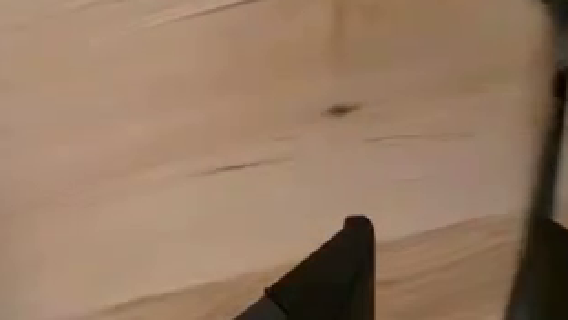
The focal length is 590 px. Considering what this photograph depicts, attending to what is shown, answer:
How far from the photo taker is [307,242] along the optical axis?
21.0 cm

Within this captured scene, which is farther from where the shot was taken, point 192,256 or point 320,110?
point 192,256

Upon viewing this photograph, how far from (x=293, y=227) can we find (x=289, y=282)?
130 millimetres

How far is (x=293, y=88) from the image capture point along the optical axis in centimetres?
19.5

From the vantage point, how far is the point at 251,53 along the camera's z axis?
19.3 centimetres

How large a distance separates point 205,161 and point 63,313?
0.08m

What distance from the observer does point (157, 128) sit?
0.20 m

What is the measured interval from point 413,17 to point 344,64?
0.03 metres

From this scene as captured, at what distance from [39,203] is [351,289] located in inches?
6.58

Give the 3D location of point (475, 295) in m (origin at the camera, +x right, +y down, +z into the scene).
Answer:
(0.070, 0.050, 0.210)

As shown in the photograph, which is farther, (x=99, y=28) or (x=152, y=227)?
(x=152, y=227)

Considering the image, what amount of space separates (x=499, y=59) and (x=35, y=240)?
0.17 metres

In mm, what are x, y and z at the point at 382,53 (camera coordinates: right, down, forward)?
(32, -34, 187)

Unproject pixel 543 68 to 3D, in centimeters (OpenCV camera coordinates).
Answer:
(8.4, -3.0, 18.1)

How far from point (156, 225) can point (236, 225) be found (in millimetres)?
27

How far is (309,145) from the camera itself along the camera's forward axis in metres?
0.20

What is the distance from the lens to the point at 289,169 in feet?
0.67

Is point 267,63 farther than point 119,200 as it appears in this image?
No

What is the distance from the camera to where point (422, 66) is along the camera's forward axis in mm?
187

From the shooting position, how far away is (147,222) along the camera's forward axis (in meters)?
0.22

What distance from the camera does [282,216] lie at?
20.9 centimetres
